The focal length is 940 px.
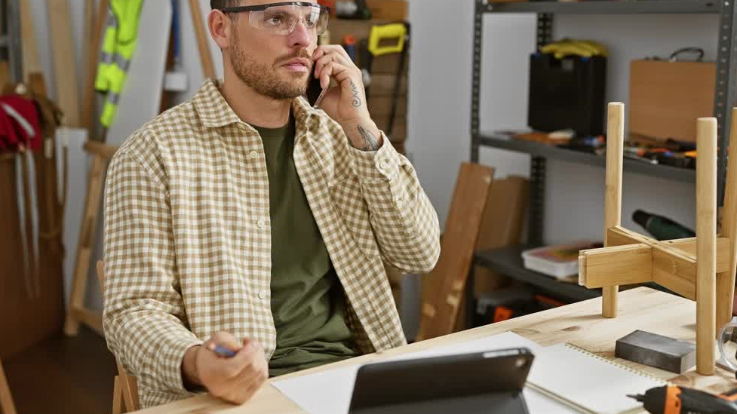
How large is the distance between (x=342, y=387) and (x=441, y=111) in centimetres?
274

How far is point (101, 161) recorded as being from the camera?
4.17 meters

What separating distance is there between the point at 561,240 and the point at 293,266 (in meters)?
1.99

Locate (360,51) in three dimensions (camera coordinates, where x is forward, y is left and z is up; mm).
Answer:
(3585, 29, 595)

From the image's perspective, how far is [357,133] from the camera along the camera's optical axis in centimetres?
191

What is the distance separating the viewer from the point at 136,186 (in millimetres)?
1724

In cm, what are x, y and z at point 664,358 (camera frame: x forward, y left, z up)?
(148, -46, -24)

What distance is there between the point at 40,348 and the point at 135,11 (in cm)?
154

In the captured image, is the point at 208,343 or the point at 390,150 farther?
the point at 390,150

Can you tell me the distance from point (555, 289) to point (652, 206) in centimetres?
45

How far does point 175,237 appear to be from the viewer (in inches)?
67.8

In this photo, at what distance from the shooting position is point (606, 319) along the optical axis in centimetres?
172

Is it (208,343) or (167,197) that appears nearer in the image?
(208,343)

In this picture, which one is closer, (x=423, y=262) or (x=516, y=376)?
(x=516, y=376)

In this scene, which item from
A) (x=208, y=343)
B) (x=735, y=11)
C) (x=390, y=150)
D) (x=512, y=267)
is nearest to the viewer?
(x=208, y=343)

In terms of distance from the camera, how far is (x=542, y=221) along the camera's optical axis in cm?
375

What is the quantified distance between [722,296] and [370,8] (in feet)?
8.05

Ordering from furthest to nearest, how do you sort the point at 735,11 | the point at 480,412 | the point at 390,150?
1. the point at 735,11
2. the point at 390,150
3. the point at 480,412

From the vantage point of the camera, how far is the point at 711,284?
1438mm

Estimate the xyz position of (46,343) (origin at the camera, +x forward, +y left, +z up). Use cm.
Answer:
(416, 145, -62)

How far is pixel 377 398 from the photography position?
1.13m

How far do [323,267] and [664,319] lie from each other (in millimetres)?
665

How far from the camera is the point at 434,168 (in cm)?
403
